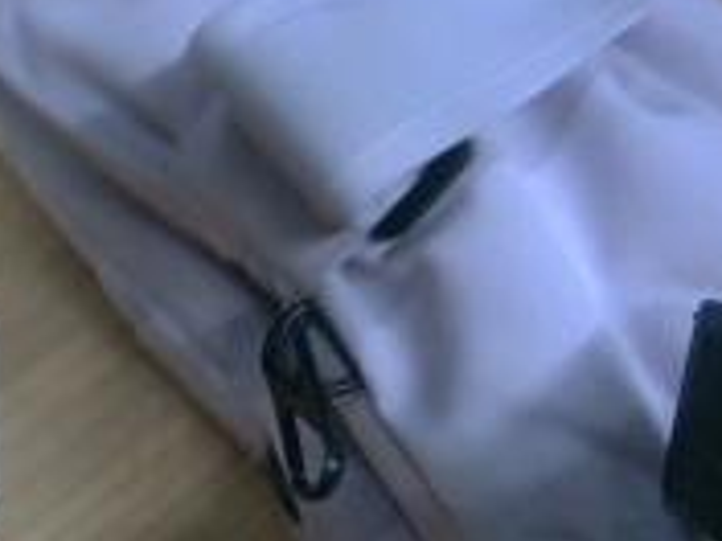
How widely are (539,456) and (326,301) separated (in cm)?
3.1

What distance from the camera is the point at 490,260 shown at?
109mm

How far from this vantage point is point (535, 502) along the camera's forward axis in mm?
108

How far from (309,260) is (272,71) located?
2.3 cm

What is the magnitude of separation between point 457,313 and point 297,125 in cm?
3.1

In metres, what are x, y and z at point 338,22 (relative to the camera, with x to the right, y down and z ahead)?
(-0.003, -0.028, 0.101)

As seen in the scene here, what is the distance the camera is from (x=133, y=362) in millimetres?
152

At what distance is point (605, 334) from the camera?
0.354ft

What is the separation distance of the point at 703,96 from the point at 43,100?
3.60 inches

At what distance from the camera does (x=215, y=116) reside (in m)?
0.107

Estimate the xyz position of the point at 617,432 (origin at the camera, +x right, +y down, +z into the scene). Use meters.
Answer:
(0.027, 0.017, 0.098)

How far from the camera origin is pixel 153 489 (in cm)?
14.3

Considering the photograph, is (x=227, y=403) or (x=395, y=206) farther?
(x=227, y=403)

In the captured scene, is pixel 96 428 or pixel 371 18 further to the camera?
pixel 96 428

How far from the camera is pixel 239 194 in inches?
4.24

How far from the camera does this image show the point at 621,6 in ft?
0.398

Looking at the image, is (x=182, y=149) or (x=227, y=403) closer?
(x=182, y=149)

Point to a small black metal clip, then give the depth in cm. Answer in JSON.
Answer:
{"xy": [305, 403], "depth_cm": 11.3}
